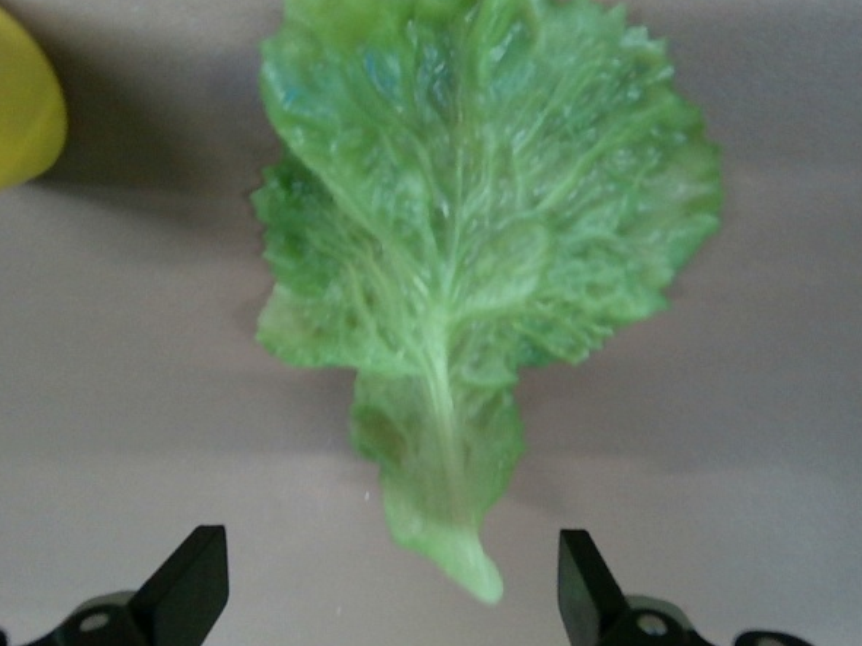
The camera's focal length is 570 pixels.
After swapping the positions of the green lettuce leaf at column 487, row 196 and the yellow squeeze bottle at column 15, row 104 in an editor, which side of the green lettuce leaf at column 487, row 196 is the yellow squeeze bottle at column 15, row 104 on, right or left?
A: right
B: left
A

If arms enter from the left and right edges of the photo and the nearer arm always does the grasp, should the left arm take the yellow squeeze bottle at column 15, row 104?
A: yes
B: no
A

